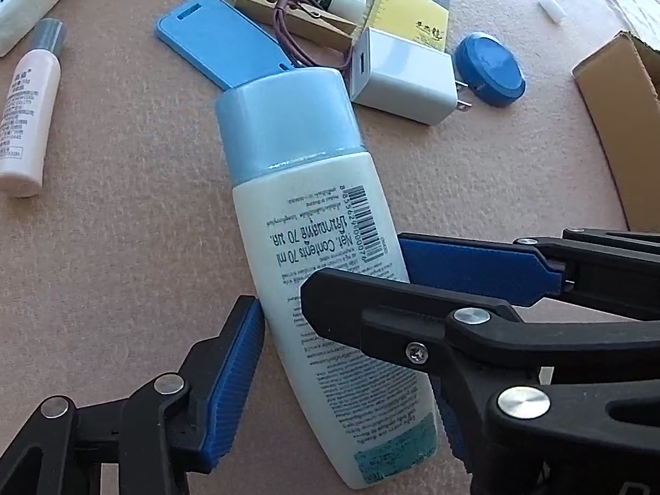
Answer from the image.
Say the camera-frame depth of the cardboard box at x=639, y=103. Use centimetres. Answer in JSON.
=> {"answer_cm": 23.3}
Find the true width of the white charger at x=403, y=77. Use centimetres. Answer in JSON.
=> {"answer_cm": 5.1}
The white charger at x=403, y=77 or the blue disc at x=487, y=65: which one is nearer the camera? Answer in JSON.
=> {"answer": "white charger"}
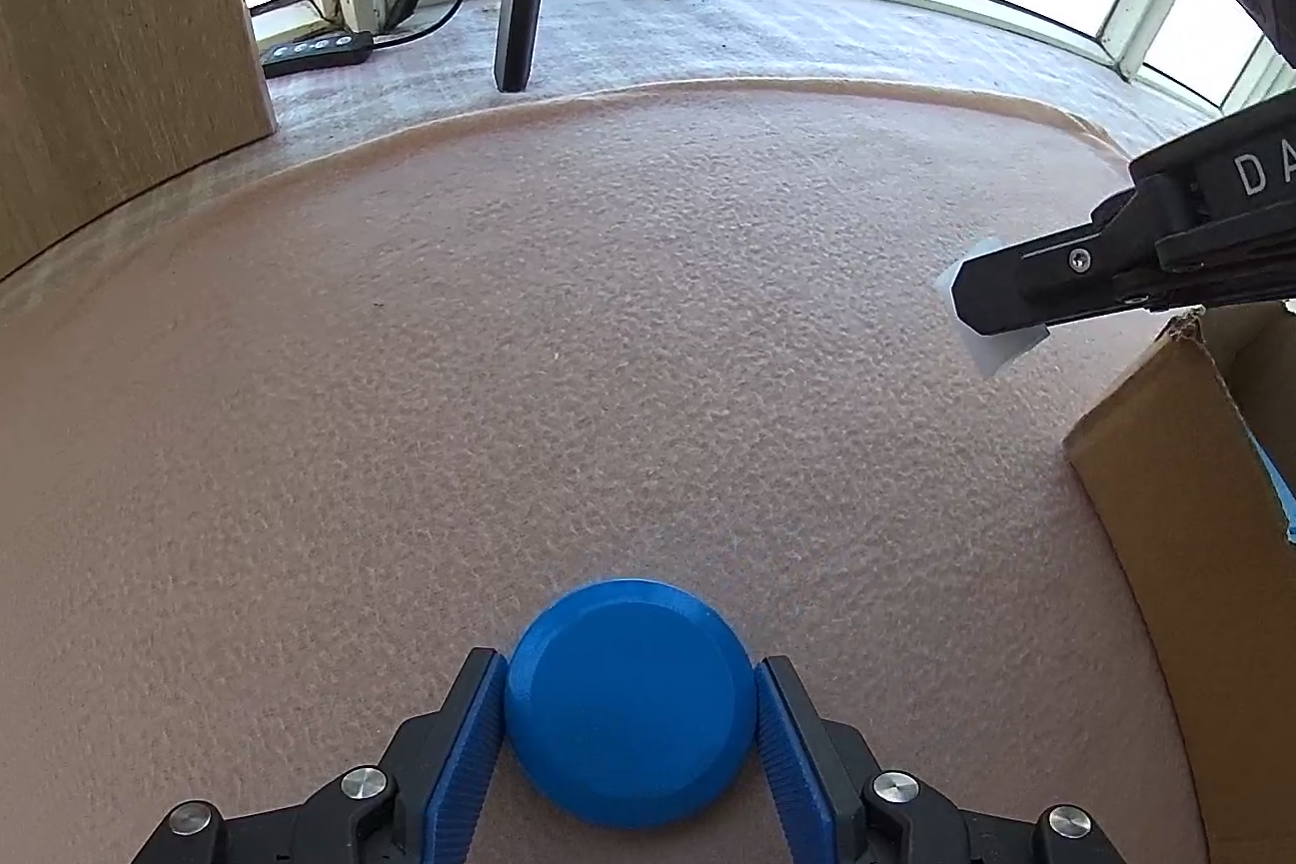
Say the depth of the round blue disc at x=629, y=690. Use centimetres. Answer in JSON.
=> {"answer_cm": 10.5}
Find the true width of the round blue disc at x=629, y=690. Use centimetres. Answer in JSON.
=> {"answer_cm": 4.6}
